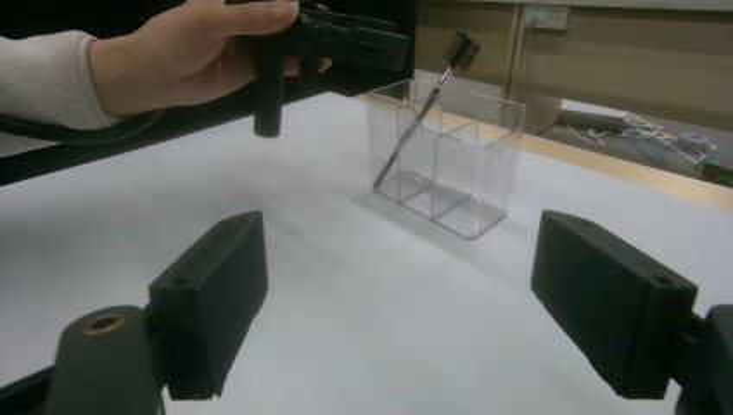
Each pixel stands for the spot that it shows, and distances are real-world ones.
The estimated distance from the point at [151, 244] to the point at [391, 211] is 0.218 m.
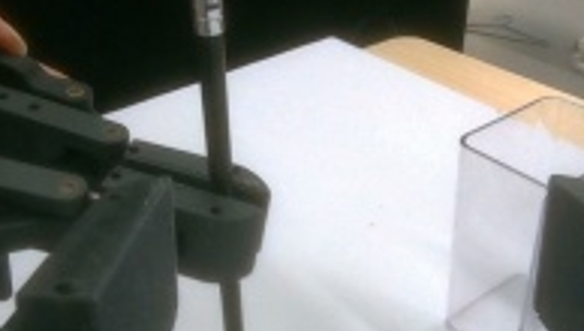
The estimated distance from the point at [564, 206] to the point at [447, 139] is 0.365 m.
